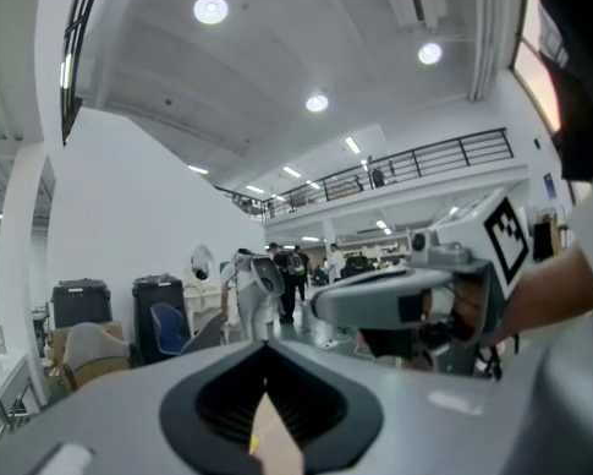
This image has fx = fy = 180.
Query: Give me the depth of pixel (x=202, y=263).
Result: 2.97 m from the camera.
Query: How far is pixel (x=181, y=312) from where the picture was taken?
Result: The depth is 1.77 m.
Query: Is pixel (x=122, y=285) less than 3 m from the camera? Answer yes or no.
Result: yes
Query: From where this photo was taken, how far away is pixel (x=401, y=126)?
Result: Approximately 6.23 m.
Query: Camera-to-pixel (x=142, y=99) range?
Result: 3.72 m or so.
